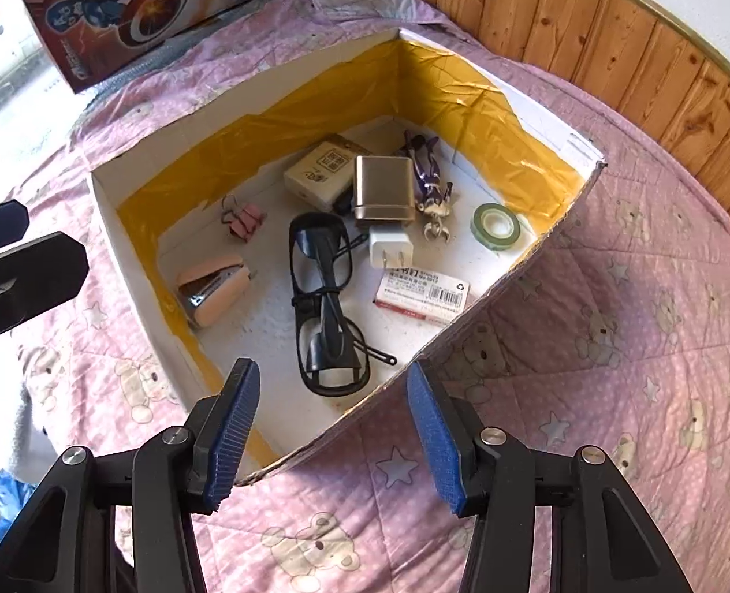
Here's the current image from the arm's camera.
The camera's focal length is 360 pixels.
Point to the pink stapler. column 213, row 291
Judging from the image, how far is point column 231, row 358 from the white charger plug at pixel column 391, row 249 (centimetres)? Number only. 15.1
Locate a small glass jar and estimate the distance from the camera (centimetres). small glass jar not visible
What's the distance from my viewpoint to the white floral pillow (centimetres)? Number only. not in view
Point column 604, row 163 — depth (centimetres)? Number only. 21.0
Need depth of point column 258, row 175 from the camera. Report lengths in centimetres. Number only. 31.2
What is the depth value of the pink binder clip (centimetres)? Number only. 30.3
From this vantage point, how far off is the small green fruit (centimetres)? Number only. not in frame
